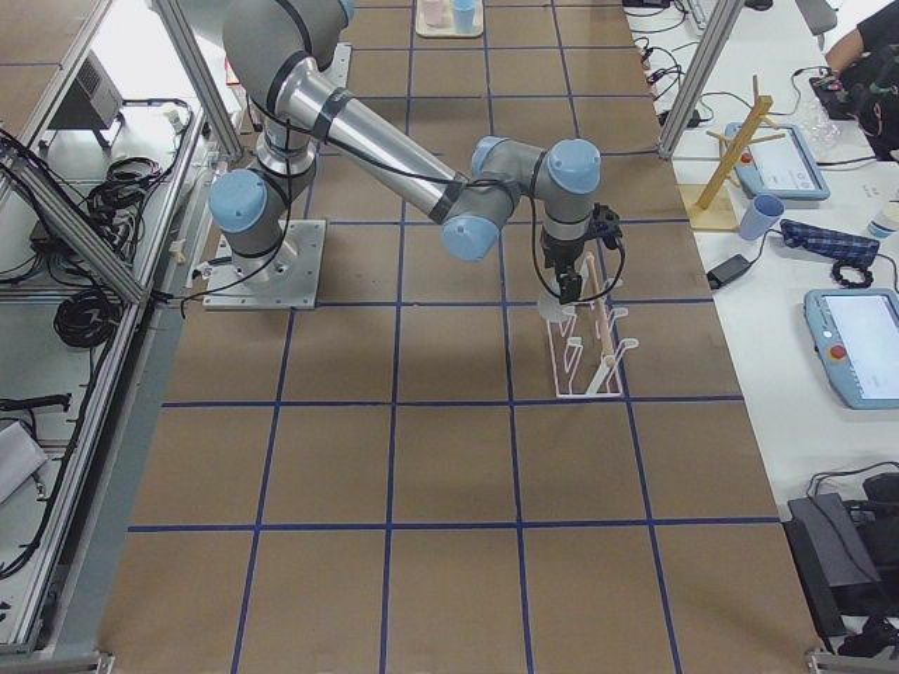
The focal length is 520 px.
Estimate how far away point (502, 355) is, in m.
1.113
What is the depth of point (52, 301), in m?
1.953
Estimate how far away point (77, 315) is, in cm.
194.2
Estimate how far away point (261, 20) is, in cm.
67.5
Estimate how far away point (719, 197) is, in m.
1.413
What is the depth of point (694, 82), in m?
1.214
